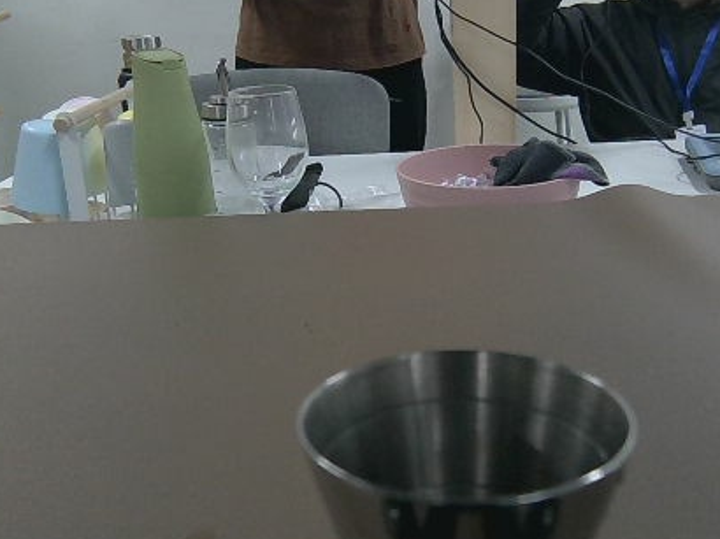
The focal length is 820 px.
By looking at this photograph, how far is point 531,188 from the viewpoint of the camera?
752 millimetres

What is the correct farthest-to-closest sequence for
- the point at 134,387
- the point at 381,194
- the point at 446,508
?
the point at 381,194 > the point at 134,387 > the point at 446,508

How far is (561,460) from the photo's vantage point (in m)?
0.139

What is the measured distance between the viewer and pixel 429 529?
12.4cm

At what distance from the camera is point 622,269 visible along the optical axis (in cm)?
53.0

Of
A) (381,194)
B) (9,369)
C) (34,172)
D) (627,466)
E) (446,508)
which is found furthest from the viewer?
(381,194)

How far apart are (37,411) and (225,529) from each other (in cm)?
14.5

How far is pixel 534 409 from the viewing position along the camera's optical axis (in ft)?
0.469

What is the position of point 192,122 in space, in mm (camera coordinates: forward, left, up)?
(747, 152, 134)

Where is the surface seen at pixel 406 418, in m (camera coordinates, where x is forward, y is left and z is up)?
(0.143, -0.008, -0.026)

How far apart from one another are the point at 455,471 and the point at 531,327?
1.060ft

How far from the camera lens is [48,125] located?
2.703 feet

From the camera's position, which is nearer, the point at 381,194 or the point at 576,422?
the point at 576,422

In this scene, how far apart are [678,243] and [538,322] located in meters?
0.171

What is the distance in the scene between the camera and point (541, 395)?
0.143 meters

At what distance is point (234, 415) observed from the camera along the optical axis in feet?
1.278

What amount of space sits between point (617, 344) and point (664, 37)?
1255 mm

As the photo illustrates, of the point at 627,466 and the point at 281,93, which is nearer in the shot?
the point at 627,466

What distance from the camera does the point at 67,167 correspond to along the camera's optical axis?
0.812 metres

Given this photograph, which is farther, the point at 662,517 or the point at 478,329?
the point at 478,329

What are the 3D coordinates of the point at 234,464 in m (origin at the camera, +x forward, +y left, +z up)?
(0.352, 0.053, -0.083)

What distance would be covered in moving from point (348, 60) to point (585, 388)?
1.537m

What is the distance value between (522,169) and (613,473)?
68.8 centimetres
